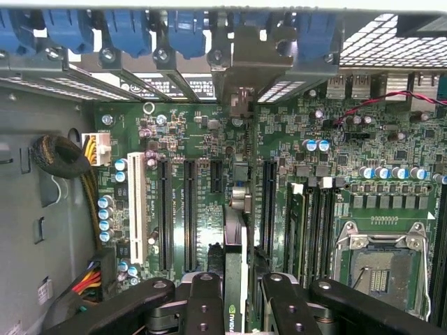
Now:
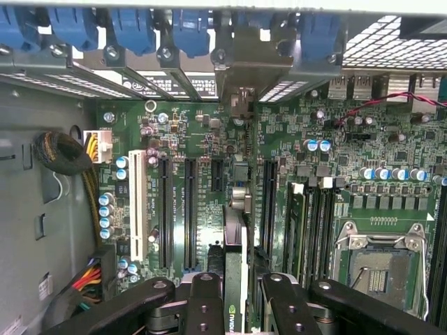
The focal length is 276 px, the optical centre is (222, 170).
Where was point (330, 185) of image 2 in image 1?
[330, 185]
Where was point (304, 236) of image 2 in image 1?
[304, 237]
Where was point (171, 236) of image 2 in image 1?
[171, 238]
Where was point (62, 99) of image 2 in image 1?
[60, 102]
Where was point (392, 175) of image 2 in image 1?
[392, 174]
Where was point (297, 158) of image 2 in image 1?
[296, 158]
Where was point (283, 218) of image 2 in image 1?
[283, 218]
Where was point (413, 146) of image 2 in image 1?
[413, 144]
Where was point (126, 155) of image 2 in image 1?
[125, 158]
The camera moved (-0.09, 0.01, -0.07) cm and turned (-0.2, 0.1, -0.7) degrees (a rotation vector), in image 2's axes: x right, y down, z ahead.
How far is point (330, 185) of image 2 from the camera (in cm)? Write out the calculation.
Same point in image 1: (330, 185)
Lens distortion: small
Corrected for the turn = (330, 185) rotated by (0.2, -0.1, 0.7) degrees = (329, 185)
Parallax in x = 329 − 330 = -1 px, too small to triangulate
Estimated depth ≈ 20.0 cm
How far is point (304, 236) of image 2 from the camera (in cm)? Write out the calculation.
Same point in image 1: (304, 237)
Lens distortion: small
Corrected for the turn = (304, 237) rotated by (0.2, -0.1, 0.7) degrees = (303, 237)
Parallax in x = 303 − 304 = -1 px, too small to triangulate
Estimated depth ≈ 22.1 cm
